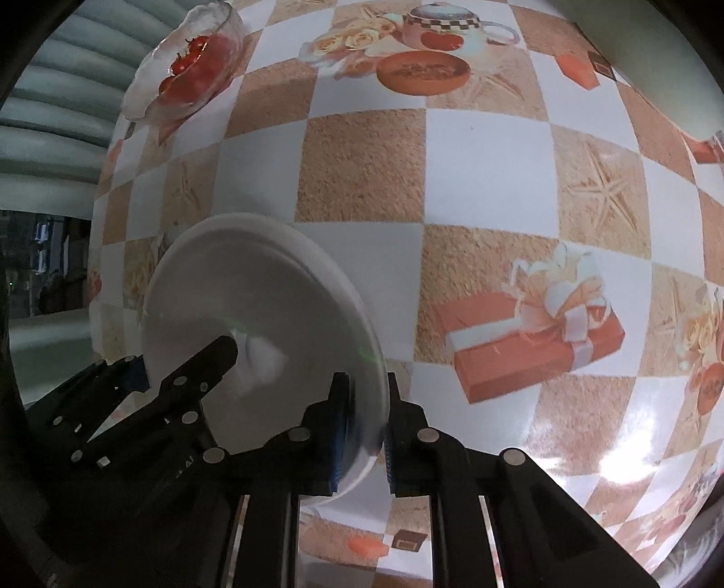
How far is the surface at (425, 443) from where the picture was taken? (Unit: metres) 0.07 metres.
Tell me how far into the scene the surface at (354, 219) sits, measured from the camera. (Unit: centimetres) 12 centimetres.
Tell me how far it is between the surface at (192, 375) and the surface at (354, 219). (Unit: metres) 0.11 metres.
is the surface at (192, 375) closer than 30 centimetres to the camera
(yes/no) Yes.
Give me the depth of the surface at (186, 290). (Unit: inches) 5 inches.
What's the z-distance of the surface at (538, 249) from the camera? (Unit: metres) 0.10 metres.
